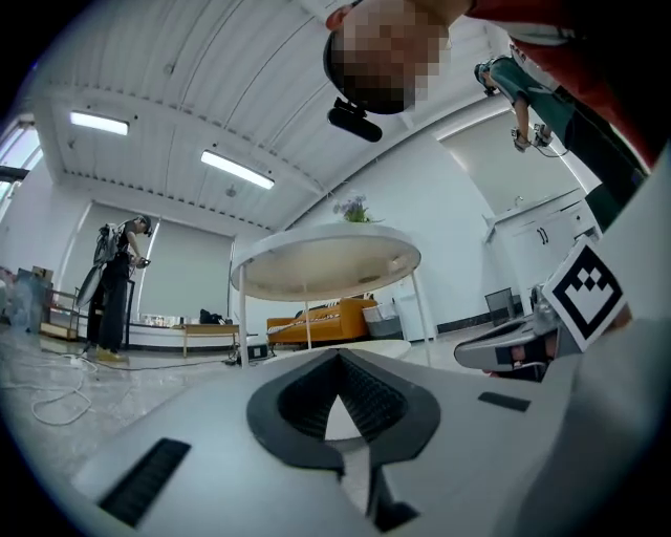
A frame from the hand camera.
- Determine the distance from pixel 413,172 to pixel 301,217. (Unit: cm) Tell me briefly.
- Straight-line distance, pixel 413,172 to pixel 301,217: 246 cm.
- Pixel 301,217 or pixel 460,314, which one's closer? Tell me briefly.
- Of the two, pixel 460,314 and pixel 301,217, the one nearest the camera is pixel 460,314.
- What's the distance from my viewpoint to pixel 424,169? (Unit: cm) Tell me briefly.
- In this image, the depth of pixel 424,169 is roughly 182 cm.
